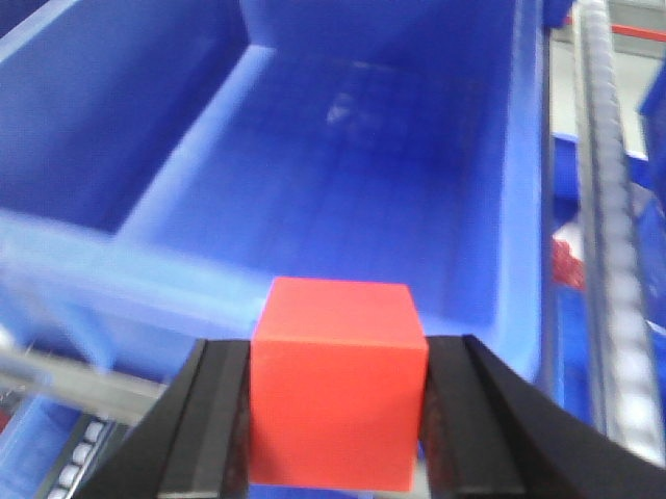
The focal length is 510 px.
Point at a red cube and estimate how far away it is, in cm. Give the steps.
Location: (337, 378)
Endpoints: (250, 379), (423, 390)
Span in pixels = sqrt((423 - 250)^2 + (390 - 379)^2) = 173 px
Actual span: about 3.4 cm
Distance = focal length * actual span / span in pixels = 510 * 3.4 / 173 = 10.0 cm
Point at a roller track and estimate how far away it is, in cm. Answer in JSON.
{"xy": [615, 240], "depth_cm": 48.5}
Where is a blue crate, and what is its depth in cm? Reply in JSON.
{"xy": [343, 199], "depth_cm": 49.6}
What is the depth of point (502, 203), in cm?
26.9
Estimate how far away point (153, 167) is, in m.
0.517
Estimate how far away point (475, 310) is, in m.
0.291
